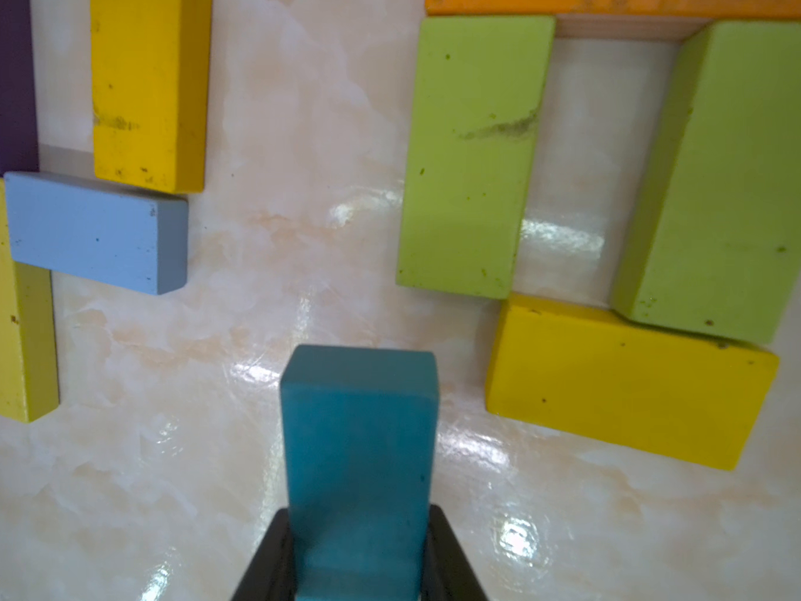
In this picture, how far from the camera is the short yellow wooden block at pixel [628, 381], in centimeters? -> 10.1 centimeters
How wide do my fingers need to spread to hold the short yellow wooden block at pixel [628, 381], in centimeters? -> 3.0 centimeters
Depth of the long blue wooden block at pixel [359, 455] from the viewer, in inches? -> 2.9 inches
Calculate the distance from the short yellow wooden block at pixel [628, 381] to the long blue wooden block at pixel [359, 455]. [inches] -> 3.0 inches
